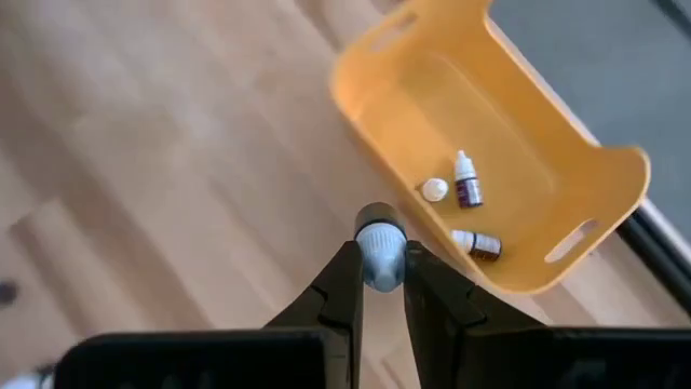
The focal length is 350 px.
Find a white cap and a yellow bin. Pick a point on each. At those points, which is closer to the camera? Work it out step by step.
White cap: at (464, 171), depth ≈ 28.2 cm
Yellow bin: at (437, 93), depth ≈ 31.1 cm
Compare the depths: 28.2 < 31.1
Answer: white cap
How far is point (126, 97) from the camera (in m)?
0.303
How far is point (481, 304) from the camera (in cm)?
6.6
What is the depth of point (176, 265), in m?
0.285
